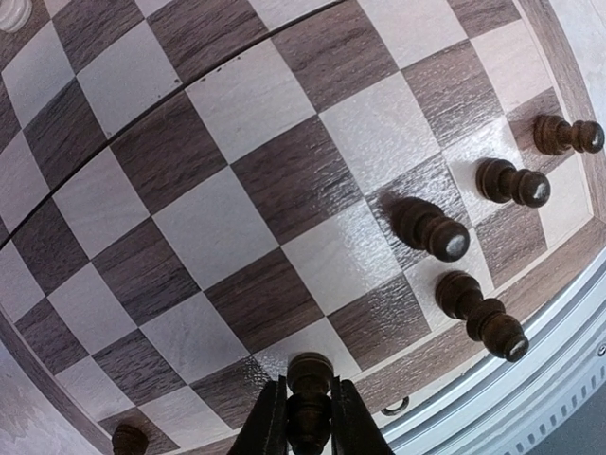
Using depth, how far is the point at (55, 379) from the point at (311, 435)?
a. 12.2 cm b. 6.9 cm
a
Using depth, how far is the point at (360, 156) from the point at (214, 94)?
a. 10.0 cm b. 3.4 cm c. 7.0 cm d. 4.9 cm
d
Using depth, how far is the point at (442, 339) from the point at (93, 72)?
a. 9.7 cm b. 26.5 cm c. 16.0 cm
c
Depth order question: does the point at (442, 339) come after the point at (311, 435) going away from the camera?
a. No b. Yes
b
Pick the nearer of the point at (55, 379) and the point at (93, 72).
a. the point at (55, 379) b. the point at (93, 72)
b
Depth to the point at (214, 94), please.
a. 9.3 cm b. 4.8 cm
a
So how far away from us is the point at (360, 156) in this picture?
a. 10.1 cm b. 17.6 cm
a
